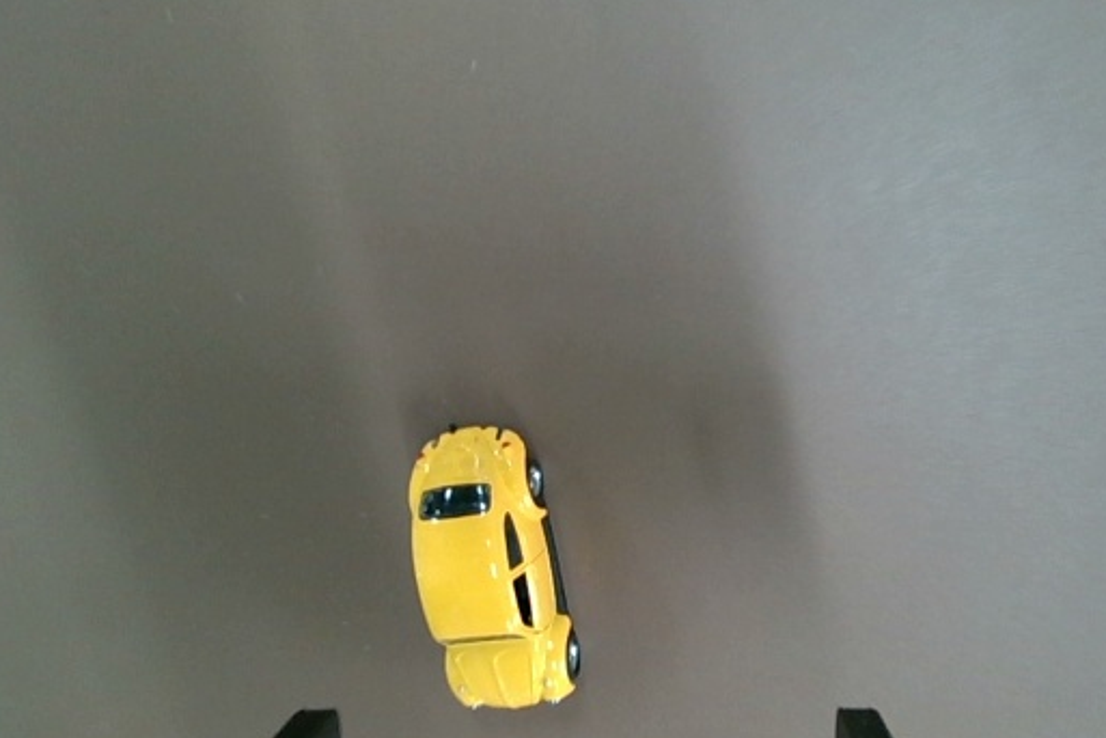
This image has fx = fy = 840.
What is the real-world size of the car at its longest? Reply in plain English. 4.1 inches, roughly.
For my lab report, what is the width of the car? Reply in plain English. Maybe 2.0 inches.
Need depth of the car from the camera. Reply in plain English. Around 11.0 inches.
